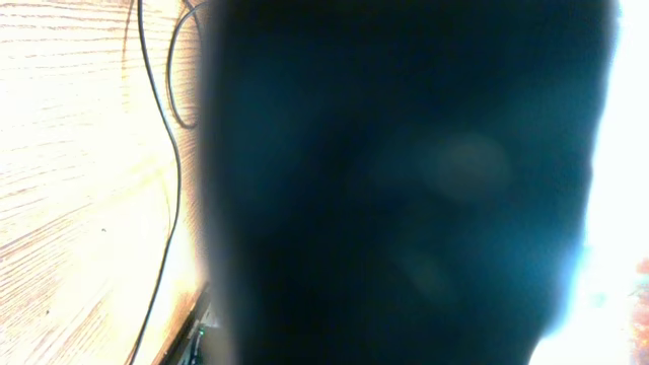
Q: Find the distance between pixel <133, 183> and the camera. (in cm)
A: 37.5 centimetres
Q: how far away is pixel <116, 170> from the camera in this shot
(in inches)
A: 13.4 inches
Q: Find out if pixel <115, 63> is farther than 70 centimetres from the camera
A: nope
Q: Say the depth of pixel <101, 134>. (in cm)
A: 31.4 centimetres
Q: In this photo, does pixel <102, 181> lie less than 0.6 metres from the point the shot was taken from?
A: yep
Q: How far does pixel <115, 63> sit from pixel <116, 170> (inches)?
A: 4.2 inches
